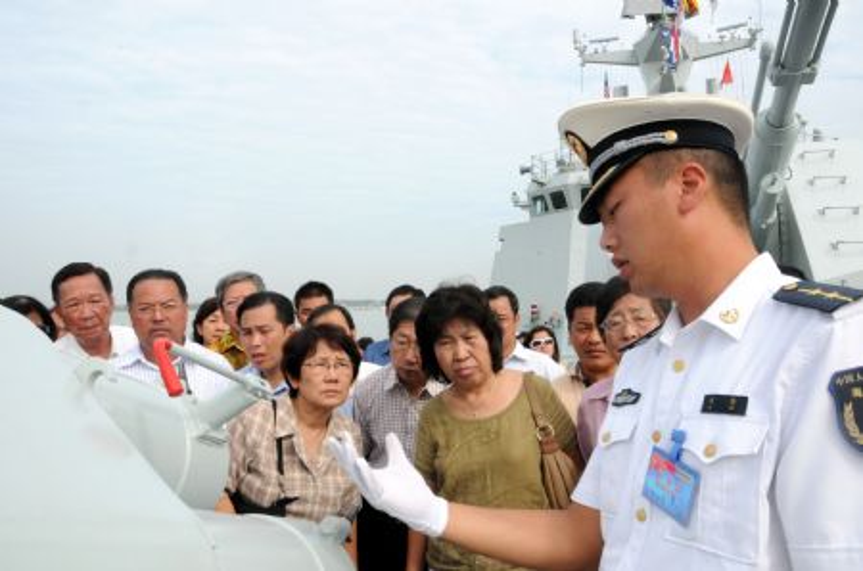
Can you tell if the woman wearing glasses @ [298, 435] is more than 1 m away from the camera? Yep.
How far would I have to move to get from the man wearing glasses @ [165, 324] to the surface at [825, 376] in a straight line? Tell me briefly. Approximately 2.35 m.
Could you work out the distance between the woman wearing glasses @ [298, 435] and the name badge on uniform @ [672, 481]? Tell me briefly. Straight line: 1.24 m.
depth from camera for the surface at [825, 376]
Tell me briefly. Estimated at 1.59 m.
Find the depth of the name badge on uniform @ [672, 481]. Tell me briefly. Roughly 1.72 m from the viewpoint.
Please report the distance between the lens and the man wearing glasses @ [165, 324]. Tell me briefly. The depth is 3.58 m.
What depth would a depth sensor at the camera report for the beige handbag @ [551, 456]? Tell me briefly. Maybe 2.62 m.
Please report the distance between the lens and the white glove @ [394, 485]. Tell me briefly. I'd estimate 1.93 m.
